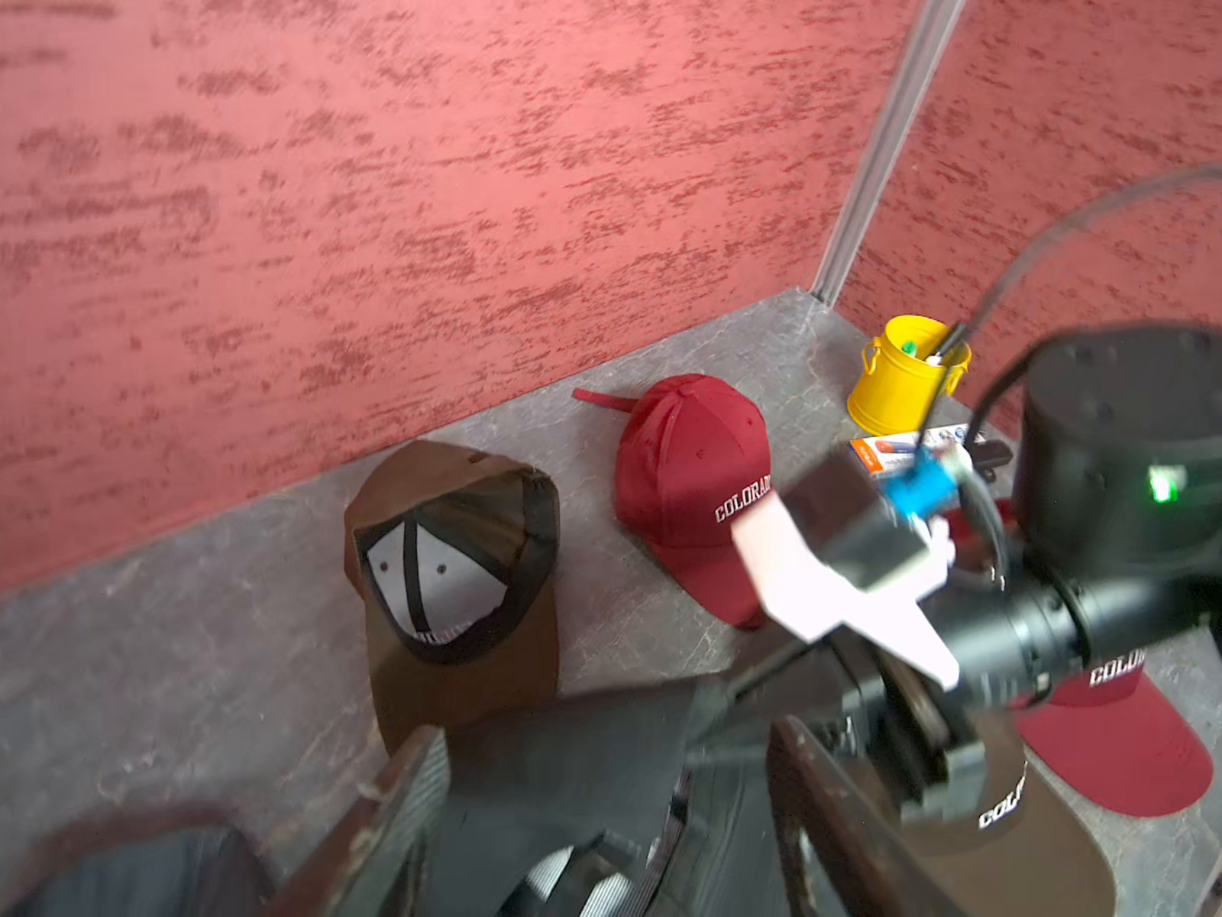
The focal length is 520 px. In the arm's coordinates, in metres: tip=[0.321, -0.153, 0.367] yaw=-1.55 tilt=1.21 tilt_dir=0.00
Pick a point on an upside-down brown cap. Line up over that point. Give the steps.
Upside-down brown cap: pixel (459, 571)
Going straight down, the gripper lands at: (578, 904)
Error right in the image ≈ -0.125 m
Error up in the image ≈ 0.237 m
Image right, in the arm's axes = (cos(yaw), sin(yaw)) = (cos(-1.55), sin(-1.55)) = (0.021, -1.000)
Image up, in the arm's axes = (-sin(yaw), cos(yaw)) = (1.000, 0.021)
Move = error right · image right + error up · image up = -0.125 · (0.021, -1.000) + 0.237 · (1.000, 0.021) = (0.234, 0.130) m
New position = tip + move = (0.321, -0.153) + (0.234, 0.130) = (0.555, -0.023) m
Length of the move = √(0.234² + 0.130²) = 0.268 m
Lined up before moving (within 0.02 m)? 0.268 ≥ 0.02, so no
